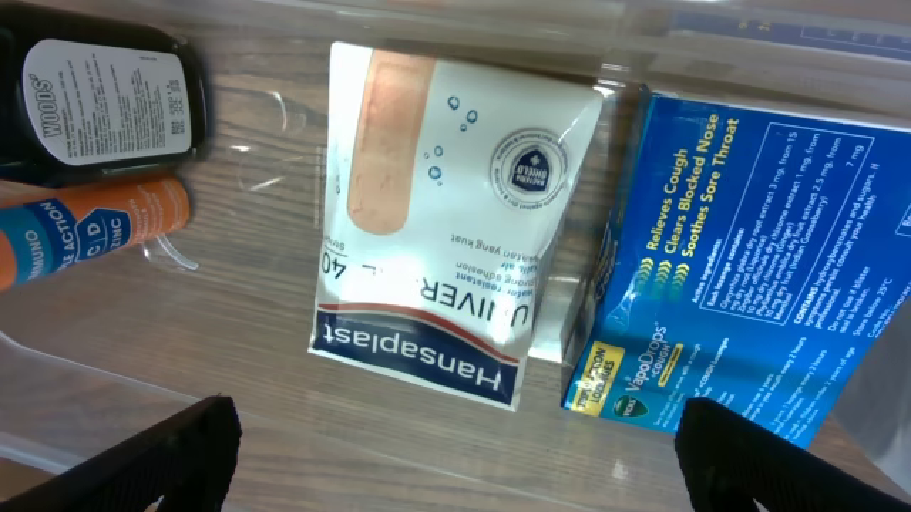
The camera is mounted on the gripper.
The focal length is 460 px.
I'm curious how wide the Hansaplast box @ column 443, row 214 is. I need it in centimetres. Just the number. 7.3
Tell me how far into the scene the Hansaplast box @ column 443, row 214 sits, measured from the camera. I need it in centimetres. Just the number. 13.8
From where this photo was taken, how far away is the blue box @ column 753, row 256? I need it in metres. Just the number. 0.126
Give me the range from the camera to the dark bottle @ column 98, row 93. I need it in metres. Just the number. 0.149
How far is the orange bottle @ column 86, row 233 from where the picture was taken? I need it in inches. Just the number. 6.3
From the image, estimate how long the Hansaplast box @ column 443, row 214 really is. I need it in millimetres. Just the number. 103
